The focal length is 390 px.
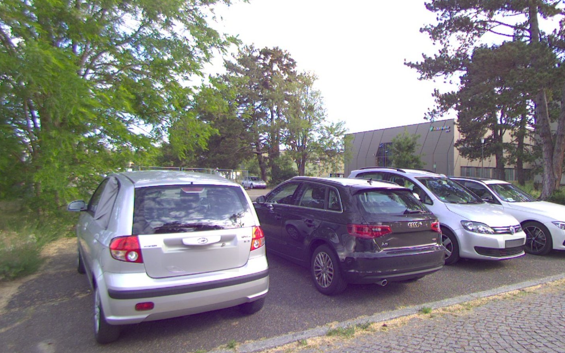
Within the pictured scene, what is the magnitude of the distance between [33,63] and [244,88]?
153 feet

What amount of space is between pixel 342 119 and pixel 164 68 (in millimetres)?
38569

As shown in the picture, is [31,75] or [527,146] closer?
[31,75]

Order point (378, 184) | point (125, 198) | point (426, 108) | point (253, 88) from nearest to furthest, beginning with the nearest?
1. point (125, 198)
2. point (378, 184)
3. point (426, 108)
4. point (253, 88)

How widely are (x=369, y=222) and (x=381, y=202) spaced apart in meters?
0.37

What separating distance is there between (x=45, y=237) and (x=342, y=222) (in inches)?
225

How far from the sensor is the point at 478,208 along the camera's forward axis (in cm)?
659

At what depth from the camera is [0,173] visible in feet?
24.2

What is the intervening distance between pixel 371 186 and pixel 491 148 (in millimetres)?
42577

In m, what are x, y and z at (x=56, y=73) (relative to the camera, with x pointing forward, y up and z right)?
(5.89, 1.44, -3.27)

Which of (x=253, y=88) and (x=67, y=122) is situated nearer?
(x=67, y=122)

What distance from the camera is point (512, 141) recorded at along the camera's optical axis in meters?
41.7

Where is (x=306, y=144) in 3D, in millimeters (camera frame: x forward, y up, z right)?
(45906, 3651, 2859)

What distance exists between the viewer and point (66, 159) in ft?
26.2

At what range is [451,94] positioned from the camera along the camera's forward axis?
17167 mm

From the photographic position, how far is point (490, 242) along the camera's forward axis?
20.4 feet

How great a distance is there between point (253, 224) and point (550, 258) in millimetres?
6371

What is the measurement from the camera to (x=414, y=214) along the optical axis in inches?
190

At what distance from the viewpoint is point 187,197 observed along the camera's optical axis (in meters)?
4.90

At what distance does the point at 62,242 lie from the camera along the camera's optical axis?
744 cm

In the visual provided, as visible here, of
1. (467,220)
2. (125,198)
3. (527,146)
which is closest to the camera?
(125,198)

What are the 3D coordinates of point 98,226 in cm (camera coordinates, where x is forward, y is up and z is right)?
(369, -44, -168)

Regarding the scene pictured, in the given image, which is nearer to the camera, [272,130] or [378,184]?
[378,184]
